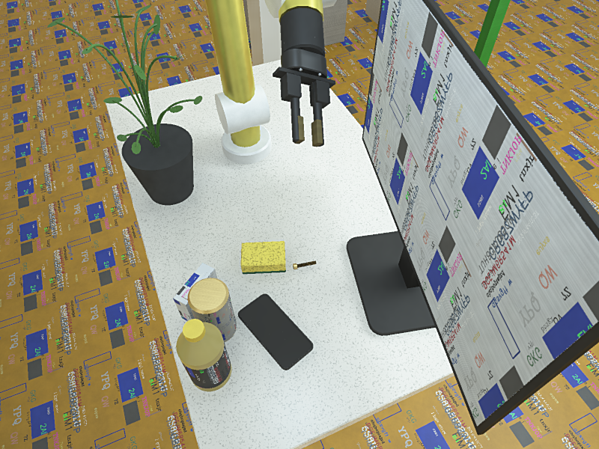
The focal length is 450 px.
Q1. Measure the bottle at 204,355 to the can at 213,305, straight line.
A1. ~8.2 cm

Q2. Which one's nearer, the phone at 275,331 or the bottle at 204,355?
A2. the bottle

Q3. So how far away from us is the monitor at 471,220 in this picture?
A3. ~54.3 cm

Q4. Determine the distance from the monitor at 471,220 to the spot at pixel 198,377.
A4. ~46.0 cm

